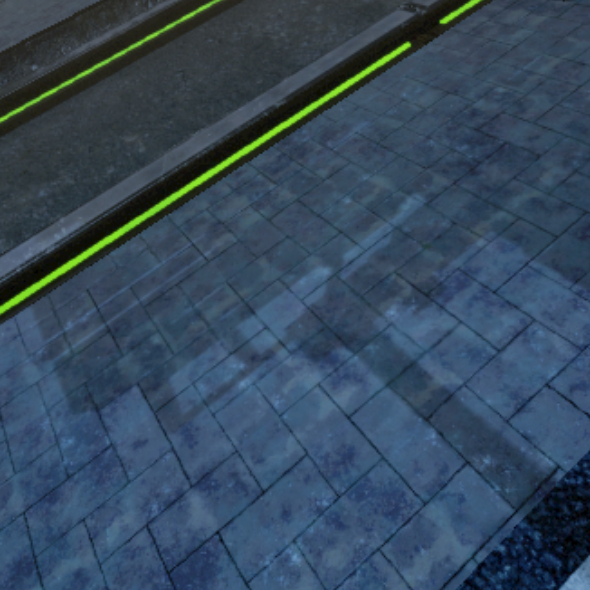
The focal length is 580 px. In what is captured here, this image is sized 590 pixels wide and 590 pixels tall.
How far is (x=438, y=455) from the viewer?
4.45 meters

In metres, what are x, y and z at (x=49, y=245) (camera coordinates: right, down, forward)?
(-3.48, -0.76, 8.16)

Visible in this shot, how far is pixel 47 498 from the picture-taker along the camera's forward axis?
5.18m

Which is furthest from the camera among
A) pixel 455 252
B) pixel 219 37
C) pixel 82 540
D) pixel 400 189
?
pixel 219 37

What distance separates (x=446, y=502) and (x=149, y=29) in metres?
13.2

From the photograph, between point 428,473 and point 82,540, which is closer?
point 428,473

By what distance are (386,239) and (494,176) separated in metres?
1.36

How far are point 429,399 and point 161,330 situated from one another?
108 inches

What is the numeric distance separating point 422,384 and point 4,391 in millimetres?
4167

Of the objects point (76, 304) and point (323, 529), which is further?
point (76, 304)

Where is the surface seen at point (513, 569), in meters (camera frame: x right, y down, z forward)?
(1.32, 1.60, 3.91)

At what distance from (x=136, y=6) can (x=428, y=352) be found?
13.7 m

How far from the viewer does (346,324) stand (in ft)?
17.6

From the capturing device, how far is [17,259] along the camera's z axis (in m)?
8.17

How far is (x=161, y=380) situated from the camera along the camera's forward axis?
5.59 meters

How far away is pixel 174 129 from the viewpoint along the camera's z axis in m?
10.7

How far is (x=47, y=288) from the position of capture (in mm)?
8398

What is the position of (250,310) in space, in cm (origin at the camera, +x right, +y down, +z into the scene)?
(-44, 10, 581)

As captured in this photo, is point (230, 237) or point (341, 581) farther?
point (230, 237)

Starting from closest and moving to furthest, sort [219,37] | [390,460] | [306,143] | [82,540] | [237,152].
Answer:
1. [390,460]
2. [82,540]
3. [306,143]
4. [237,152]
5. [219,37]

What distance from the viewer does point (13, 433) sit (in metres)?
5.72

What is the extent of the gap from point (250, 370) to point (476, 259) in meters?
2.30

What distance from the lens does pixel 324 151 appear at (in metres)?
7.10
